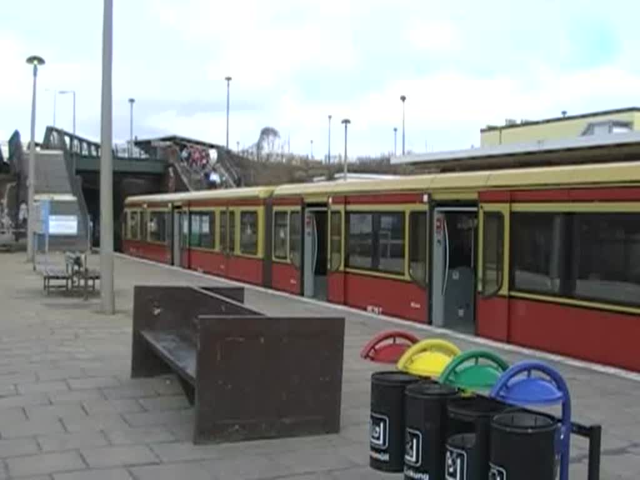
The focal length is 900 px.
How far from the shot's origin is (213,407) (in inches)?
255

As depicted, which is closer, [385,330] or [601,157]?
[385,330]

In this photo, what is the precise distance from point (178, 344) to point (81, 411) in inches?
49.2

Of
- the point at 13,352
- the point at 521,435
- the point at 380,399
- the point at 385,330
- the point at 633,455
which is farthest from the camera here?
the point at 385,330

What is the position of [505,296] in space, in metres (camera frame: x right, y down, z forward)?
(2.42, 0.74, 11.67)

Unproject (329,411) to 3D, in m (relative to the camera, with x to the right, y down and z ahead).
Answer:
(0.07, 1.32, 6.86)

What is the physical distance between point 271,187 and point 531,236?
10969mm

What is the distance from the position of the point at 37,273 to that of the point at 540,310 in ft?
56.1

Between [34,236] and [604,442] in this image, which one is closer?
[604,442]

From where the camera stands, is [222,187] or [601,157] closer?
[601,157]

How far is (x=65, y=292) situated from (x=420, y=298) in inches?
325

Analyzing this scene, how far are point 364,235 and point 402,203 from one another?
61.2 inches

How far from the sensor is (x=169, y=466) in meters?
5.92

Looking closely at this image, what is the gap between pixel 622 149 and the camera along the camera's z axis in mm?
15258

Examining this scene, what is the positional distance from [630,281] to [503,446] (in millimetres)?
6469

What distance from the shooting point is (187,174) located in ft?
168

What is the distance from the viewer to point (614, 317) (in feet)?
32.4

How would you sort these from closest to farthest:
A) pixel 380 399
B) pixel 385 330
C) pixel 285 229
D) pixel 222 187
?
pixel 380 399
pixel 385 330
pixel 285 229
pixel 222 187

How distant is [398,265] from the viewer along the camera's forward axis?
14.6 m

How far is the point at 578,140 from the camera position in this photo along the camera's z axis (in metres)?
16.7

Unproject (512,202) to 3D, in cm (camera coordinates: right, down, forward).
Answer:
(247, -49, 1149)

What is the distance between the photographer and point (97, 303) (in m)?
16.5

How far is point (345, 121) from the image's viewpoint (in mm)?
52938
